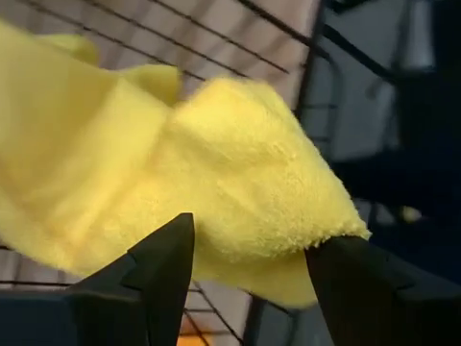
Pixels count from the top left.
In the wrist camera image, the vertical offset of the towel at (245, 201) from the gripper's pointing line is 0.5in up.
